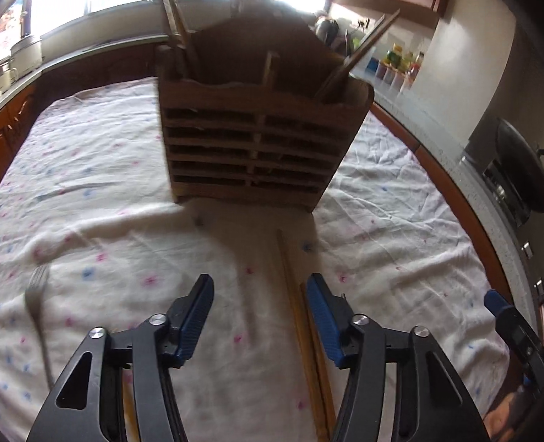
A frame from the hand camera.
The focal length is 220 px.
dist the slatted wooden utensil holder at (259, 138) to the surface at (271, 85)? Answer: 4.2 centimetres
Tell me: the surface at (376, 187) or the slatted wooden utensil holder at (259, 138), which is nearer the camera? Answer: the slatted wooden utensil holder at (259, 138)
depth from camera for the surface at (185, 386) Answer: 10.5 centimetres
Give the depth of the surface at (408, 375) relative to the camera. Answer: 5.2 centimetres
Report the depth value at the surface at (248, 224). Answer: 19.5 centimetres
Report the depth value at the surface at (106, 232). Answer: 15.2 centimetres
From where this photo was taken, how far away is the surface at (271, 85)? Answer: 11.6 centimetres
